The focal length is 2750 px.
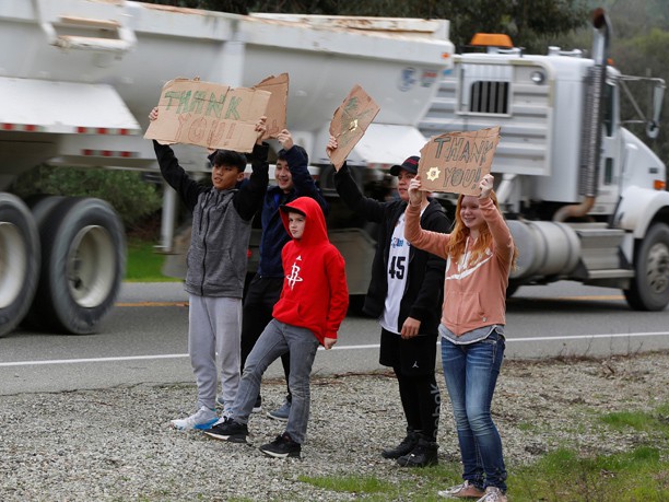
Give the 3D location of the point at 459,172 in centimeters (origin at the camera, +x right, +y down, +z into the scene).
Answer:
(60, -37, 1310)

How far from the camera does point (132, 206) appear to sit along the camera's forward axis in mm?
48255

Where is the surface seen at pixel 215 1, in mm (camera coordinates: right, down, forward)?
(-1975, -4151, 45830)

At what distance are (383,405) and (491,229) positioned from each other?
5.58 metres

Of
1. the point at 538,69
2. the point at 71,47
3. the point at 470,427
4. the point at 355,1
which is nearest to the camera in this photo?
the point at 470,427

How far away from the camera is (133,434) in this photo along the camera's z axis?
14742 millimetres

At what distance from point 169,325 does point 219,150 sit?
1096 centimetres

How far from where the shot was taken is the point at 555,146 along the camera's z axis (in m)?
31.8

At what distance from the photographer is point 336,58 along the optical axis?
2658 cm

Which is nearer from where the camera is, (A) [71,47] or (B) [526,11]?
(A) [71,47]

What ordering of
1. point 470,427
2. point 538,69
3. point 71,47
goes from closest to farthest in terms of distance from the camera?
point 470,427 < point 71,47 < point 538,69

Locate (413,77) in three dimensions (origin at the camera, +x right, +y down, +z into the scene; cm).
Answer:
(82, -180, 2848)

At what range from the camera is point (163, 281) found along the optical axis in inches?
1403

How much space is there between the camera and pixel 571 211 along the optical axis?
106 feet

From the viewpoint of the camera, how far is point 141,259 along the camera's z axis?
44665mm

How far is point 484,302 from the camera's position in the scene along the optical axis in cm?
1291

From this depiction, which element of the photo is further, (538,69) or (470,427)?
(538,69)

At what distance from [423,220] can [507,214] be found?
17.4m

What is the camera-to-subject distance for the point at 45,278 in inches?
915

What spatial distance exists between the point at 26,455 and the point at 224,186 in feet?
8.47

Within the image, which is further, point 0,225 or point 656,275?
point 656,275

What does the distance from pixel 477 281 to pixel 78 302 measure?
1124 centimetres

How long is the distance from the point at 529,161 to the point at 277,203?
50.7 ft
